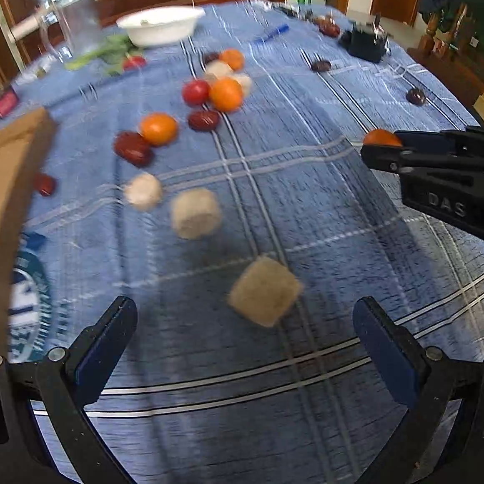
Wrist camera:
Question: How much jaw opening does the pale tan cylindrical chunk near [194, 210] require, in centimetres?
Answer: ~3.2cm

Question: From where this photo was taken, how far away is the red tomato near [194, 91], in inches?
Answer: ~9.1in

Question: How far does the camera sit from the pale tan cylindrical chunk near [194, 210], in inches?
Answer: ~6.1in

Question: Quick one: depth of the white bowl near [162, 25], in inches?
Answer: ~11.5in

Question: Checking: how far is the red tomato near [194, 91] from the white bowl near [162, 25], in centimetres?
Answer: ~19.6cm

